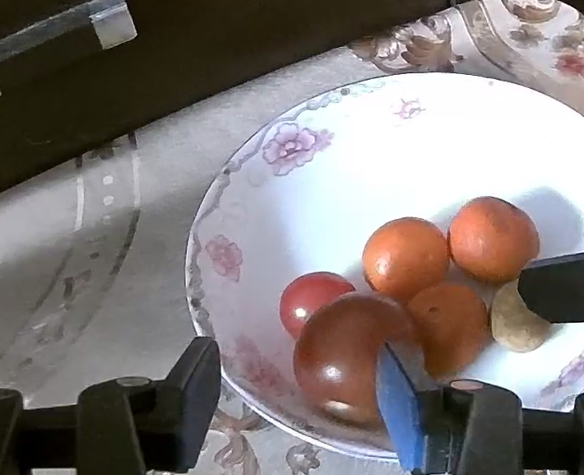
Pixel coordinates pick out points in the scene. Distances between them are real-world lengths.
distance between the point at (306, 350) and the point at (427, 161) ... 12.8 centimeters
the point at (97, 281) compared to the point at (519, 263), nearer ... The point at (519, 263)
larger camera distance the point at (306, 350) or the point at (176, 293) ... The point at (176, 293)
